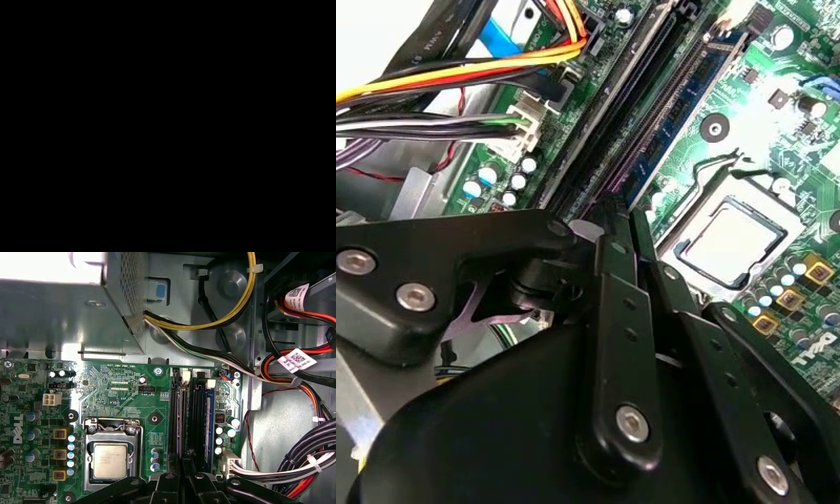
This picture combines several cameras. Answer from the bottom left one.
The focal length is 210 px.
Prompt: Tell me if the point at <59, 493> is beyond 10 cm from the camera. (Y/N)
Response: Y

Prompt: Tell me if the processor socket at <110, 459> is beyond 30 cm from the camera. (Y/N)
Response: N

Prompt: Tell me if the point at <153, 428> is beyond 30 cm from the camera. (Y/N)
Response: N

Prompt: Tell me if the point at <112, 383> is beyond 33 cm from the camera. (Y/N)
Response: N

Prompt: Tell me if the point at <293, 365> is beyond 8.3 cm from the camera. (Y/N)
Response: Y

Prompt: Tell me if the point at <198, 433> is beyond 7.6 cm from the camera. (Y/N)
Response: Y

